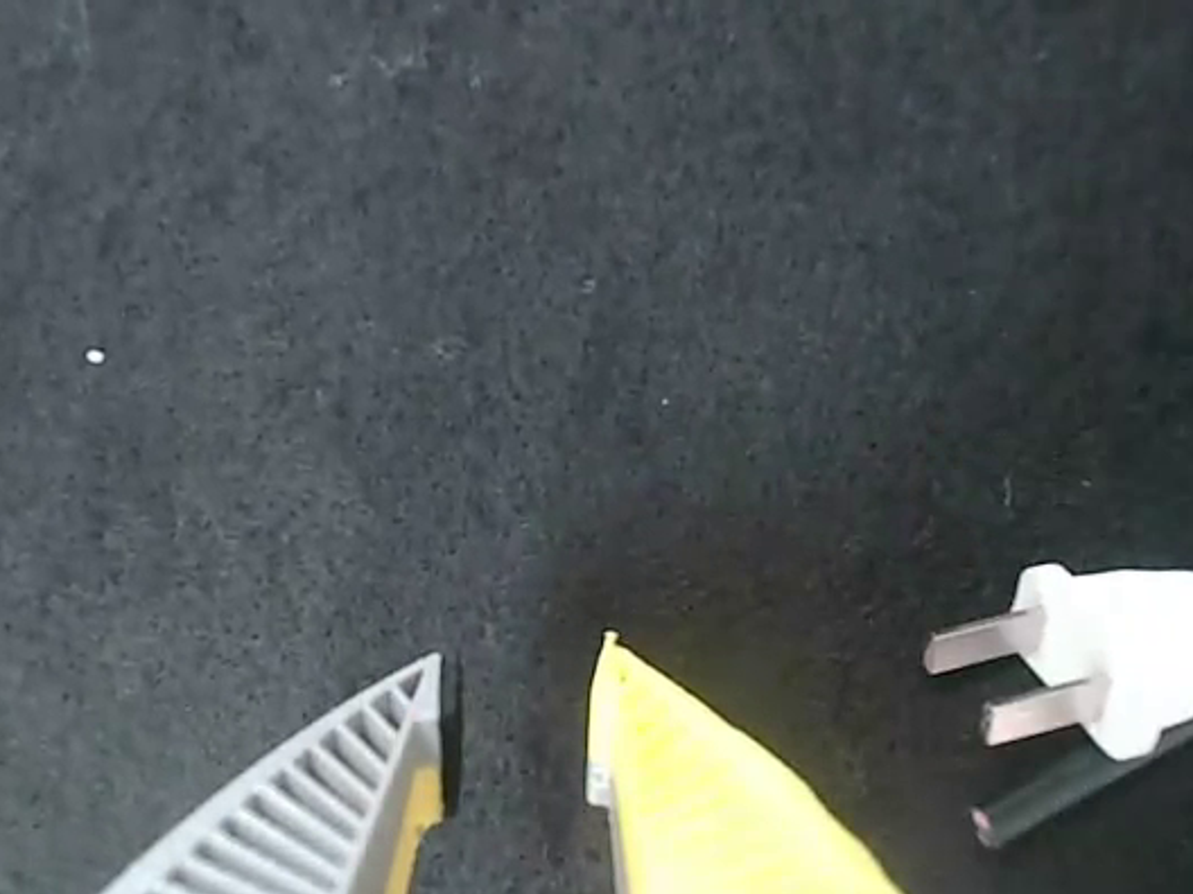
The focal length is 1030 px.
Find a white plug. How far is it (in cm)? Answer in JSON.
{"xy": [1133, 649], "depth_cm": 12.5}
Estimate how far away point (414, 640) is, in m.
0.144
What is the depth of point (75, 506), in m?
0.147
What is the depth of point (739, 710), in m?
0.141
